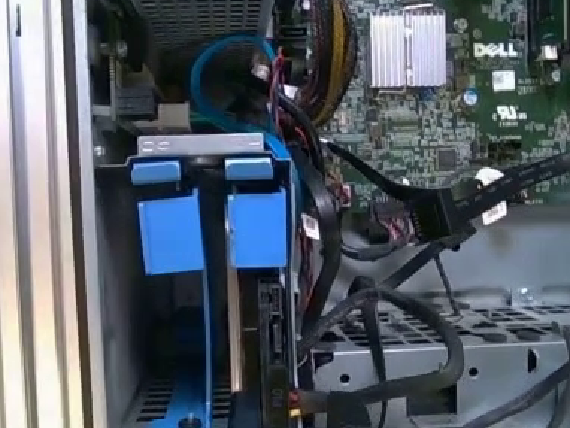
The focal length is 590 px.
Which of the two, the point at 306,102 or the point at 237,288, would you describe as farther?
the point at 306,102

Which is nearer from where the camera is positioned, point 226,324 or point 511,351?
point 226,324

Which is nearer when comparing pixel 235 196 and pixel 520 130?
pixel 235 196

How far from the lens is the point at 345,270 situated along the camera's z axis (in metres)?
0.36

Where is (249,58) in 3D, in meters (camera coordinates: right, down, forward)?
(-0.016, -0.071, 0.273)

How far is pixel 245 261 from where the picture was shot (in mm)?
207

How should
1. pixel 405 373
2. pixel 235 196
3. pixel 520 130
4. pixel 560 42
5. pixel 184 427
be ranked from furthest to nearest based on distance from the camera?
pixel 520 130 > pixel 560 42 > pixel 405 373 > pixel 184 427 > pixel 235 196

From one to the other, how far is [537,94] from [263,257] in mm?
233

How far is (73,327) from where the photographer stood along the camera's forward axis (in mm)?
349

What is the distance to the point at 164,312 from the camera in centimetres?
34.5

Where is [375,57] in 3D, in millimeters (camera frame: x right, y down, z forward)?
(50, -88, 339)

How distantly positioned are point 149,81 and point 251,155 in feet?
0.21

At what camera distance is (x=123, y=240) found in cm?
24.2

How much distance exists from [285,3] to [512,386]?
9.01 inches

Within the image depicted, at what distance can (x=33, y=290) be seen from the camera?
34.7 cm

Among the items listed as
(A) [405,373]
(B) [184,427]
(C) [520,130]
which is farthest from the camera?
(C) [520,130]

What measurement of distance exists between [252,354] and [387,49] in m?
0.20

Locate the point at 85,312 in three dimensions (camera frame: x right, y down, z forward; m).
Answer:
(-0.066, 0.033, 0.190)

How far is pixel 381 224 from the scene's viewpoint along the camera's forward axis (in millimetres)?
346

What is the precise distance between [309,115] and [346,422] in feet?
0.58

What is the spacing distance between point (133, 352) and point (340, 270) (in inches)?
5.42

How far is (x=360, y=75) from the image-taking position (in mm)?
346

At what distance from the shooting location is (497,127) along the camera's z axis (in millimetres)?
356
